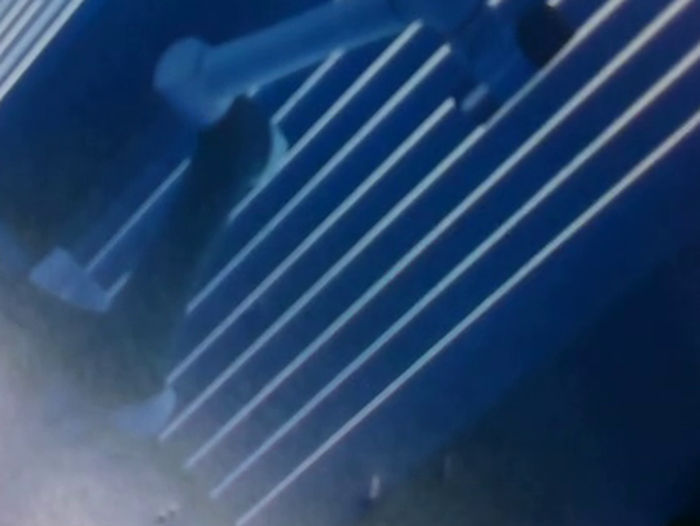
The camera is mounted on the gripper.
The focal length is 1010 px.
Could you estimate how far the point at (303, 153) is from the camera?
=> 12.2 cm or so.
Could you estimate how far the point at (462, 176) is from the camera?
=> 11.9 cm or so.
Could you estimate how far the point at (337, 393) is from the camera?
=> 12.4 cm or so.
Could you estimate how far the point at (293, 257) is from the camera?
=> 12.4 cm or so.
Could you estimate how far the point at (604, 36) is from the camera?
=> 11.4 cm or so.
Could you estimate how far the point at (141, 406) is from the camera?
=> 13.0 cm or so.
